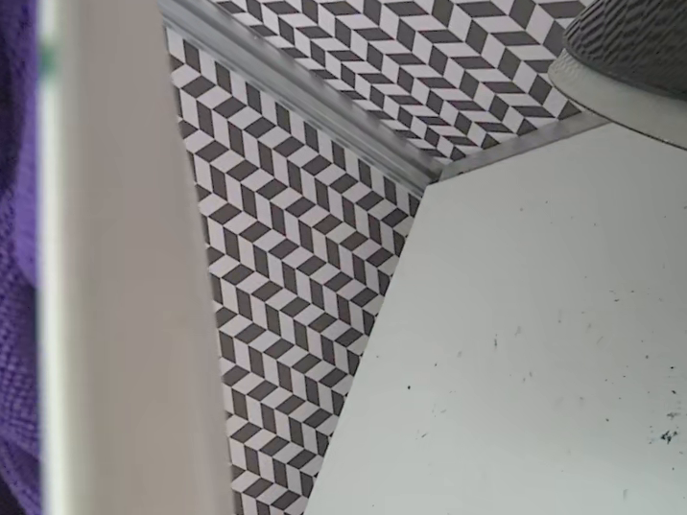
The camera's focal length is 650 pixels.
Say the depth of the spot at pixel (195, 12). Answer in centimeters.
Its depth is about 70.7 cm.
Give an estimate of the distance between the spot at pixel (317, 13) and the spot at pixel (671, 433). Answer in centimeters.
Close to 44.8 cm.
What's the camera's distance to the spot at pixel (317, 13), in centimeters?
67.6 cm or so.
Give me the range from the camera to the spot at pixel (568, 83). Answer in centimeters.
34.3 cm from the camera.
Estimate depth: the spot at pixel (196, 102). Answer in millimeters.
It's roughly 727 mm from the lens.
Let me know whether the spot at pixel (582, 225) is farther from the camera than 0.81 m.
no
